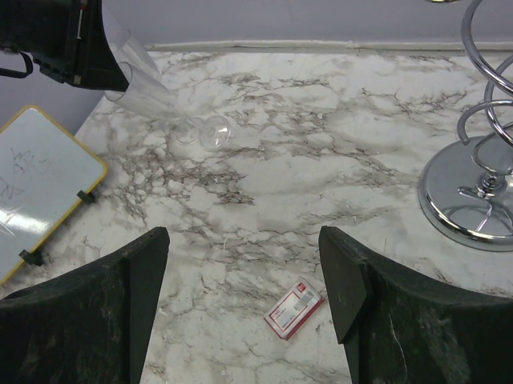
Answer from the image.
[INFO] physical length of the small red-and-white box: 3 inches
